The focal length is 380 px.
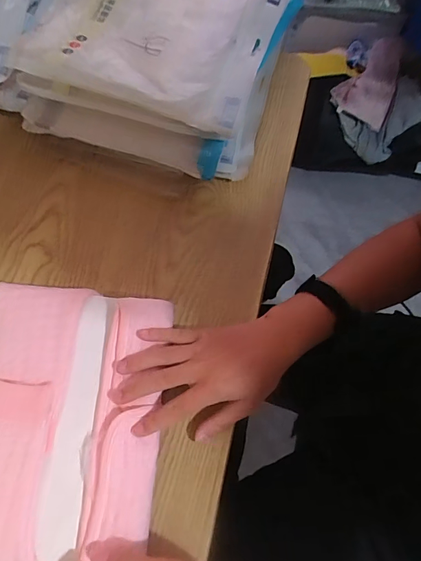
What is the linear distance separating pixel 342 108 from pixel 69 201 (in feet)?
3.439

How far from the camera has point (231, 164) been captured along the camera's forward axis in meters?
0.492

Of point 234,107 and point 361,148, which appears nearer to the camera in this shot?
point 234,107

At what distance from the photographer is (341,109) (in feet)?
3.994

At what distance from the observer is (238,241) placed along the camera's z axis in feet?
1.562

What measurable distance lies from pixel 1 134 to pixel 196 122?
0.273 metres

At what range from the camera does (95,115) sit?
469mm

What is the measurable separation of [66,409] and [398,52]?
4.701 feet

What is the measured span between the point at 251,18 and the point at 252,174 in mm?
202

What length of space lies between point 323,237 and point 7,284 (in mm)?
1116

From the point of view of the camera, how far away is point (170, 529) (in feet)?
1.168

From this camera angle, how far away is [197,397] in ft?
1.196

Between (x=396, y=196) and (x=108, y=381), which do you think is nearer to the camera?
(x=108, y=381)

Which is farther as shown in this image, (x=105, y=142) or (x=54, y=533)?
(x=105, y=142)

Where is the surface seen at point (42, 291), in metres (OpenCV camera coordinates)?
(-0.185, 0.012, 0.420)

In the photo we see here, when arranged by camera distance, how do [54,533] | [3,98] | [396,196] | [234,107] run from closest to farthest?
[54,533] < [234,107] < [3,98] < [396,196]

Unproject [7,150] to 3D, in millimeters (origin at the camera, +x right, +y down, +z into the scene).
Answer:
(-267, -171, 503)

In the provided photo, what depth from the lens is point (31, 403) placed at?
1.210 feet

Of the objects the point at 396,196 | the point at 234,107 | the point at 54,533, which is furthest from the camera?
the point at 396,196

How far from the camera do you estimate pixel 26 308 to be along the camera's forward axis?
40.7 cm

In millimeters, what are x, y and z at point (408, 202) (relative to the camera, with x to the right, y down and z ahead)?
(717, -282, 1381)

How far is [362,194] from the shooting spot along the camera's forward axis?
4.447 ft

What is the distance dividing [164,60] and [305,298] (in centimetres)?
33.2
